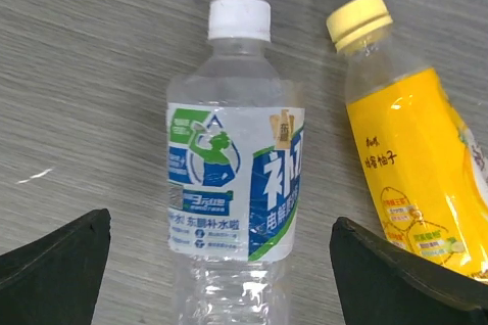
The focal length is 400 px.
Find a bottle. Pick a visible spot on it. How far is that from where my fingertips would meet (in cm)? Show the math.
Where the fingertips would meet: at (217, 222), depth ≈ 14.9 cm
Bottle: at (234, 115), depth ≈ 17.1 cm
Ahead = object depth − fingertip depth = 17.1 − 14.9 = 2.2 cm
Right of the fingertips ≈ 0.7 cm
Down from the fingertips ≈ -4.3 cm
Total distance = √(ahead² + right² + down²) = √(2.2² + 0.7² + (-4.3)²) = 4.9 cm
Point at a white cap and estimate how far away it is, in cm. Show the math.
Location: (236, 16)
Edges: (210, 17), (270, 19)
Apparent size = √((270 − 210)² + (19 − 17)²) = 60 px
Actual size ≈ 2.8 cm
Distance from the camera = focal length × actual size ÷ apparent size = 400 × 2.8 ÷ 60 = 18.7 cm
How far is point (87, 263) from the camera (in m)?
0.127
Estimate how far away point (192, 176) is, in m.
0.179
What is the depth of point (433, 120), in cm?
18.8
